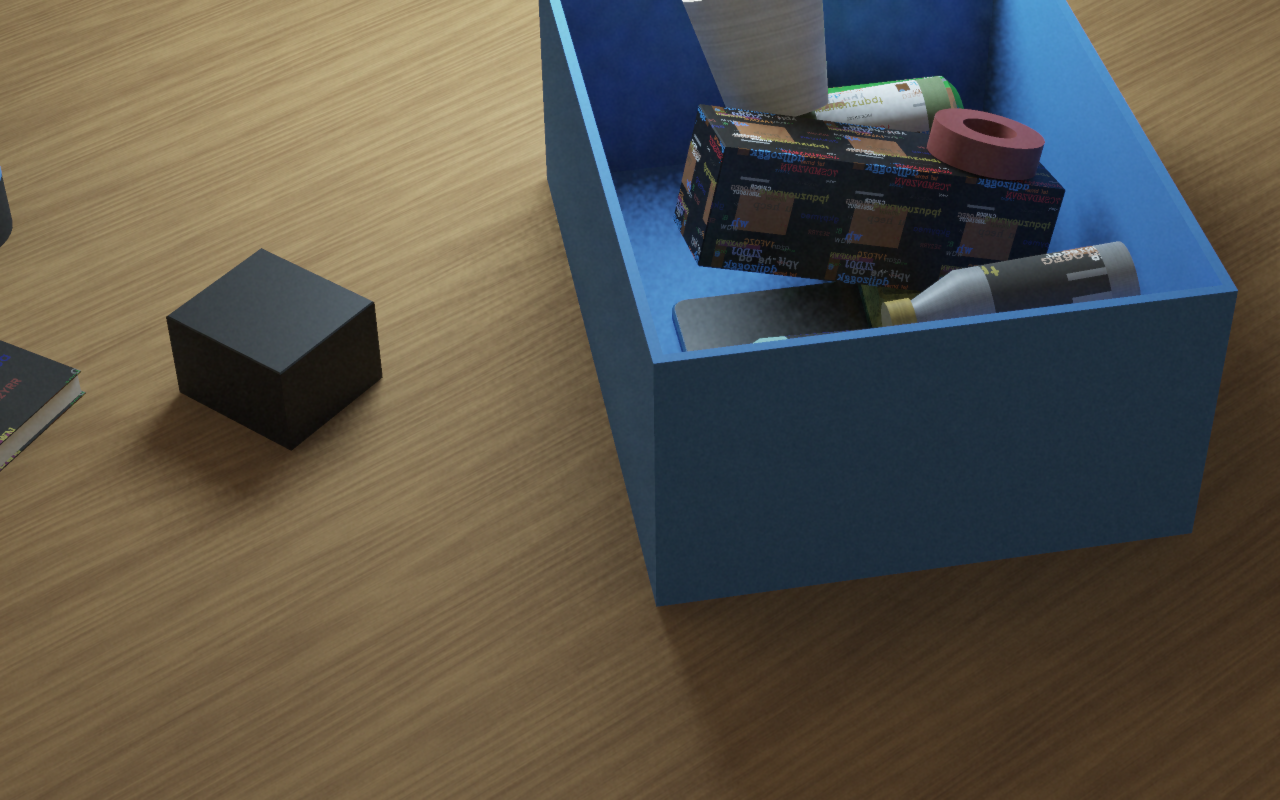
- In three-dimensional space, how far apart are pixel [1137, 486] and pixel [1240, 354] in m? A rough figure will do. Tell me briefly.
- Just about 0.2 m.
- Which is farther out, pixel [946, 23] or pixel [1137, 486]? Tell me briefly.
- Probably pixel [946, 23].
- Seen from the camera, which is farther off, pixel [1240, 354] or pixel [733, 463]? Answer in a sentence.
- Pixel [1240, 354] is more distant.
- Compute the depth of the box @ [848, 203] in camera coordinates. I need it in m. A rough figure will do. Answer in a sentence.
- Its depth is about 1.3 m.
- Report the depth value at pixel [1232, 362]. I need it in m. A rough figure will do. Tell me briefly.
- 1.4 m, roughly.
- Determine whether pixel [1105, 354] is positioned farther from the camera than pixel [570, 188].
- No.
